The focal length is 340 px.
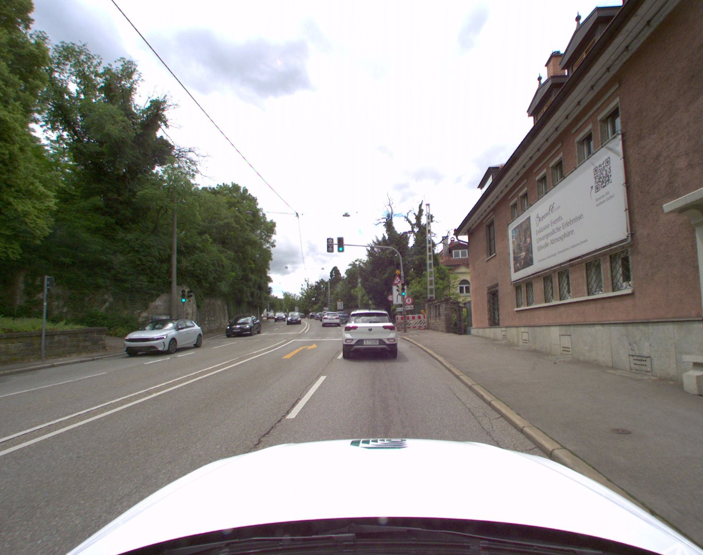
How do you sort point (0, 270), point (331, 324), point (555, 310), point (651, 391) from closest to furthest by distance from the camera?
point (651, 391) → point (555, 310) → point (0, 270) → point (331, 324)

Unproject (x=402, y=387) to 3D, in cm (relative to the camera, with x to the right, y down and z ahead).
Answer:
(107, 225, 687)

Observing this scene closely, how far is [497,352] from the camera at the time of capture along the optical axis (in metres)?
10.4

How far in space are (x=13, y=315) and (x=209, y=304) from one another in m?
11.7

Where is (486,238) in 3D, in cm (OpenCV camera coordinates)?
(611, -168, 1523)

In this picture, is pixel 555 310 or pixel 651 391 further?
pixel 555 310

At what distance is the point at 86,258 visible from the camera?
811 inches

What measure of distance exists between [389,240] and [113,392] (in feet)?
102

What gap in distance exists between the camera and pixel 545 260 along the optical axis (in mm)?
9516

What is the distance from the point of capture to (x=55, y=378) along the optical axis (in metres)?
9.94

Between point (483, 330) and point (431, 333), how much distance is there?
16.4 feet

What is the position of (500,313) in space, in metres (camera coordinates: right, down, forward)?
(6.07, 1.46, 13.41)

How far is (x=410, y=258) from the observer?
35.9 m

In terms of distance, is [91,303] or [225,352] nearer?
[225,352]

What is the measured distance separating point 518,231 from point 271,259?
167 feet

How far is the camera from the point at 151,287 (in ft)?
74.5

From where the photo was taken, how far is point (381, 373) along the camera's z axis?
27.7 feet

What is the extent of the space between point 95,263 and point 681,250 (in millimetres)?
27325

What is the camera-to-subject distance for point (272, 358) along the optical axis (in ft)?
38.4

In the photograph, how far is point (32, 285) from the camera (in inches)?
789

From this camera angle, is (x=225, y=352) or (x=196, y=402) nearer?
(x=196, y=402)

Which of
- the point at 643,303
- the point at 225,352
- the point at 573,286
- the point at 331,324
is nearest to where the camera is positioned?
the point at 643,303

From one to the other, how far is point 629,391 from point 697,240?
2462 mm
